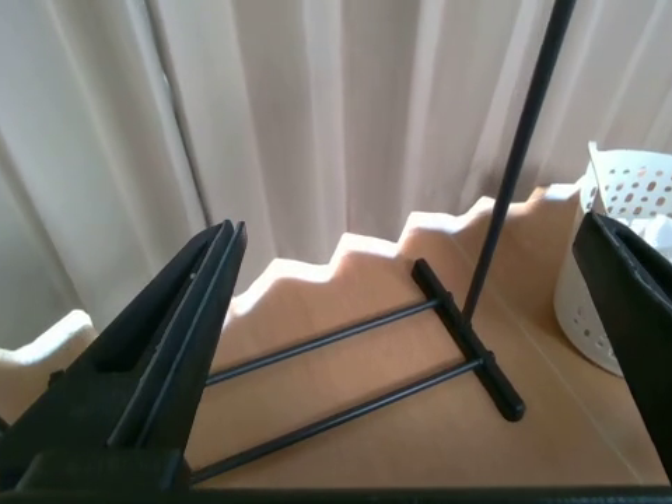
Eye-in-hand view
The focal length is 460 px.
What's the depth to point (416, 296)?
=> 1051 mm
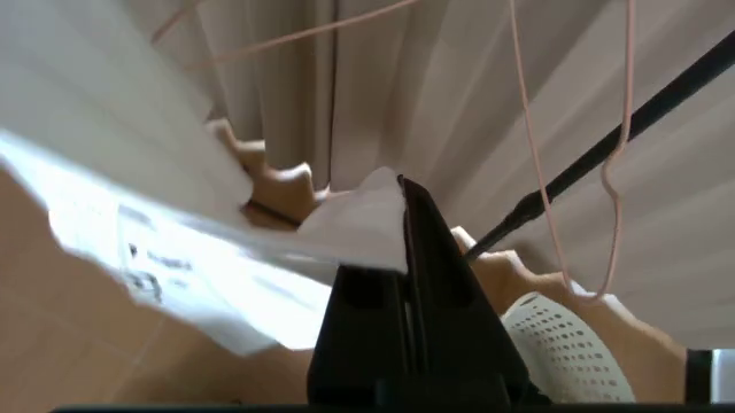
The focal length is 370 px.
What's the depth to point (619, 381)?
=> 957 mm
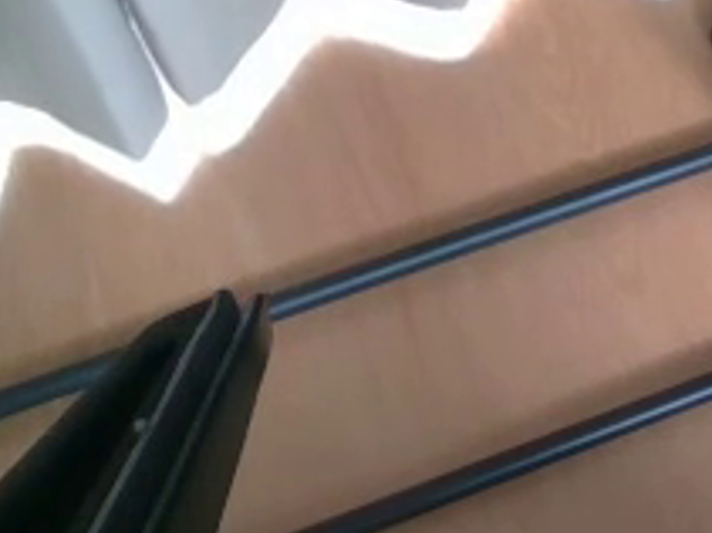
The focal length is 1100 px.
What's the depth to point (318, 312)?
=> 820 mm
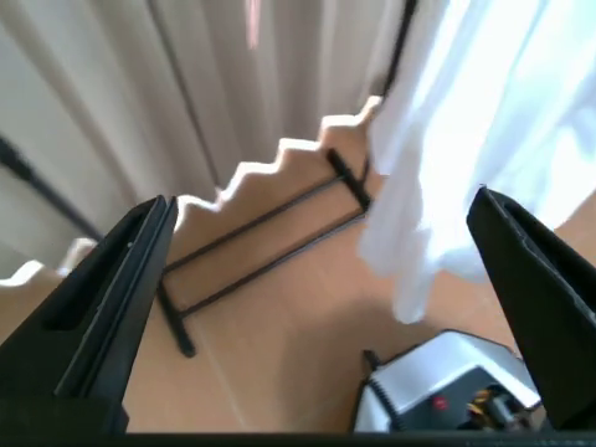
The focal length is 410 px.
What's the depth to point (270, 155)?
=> 1461 mm
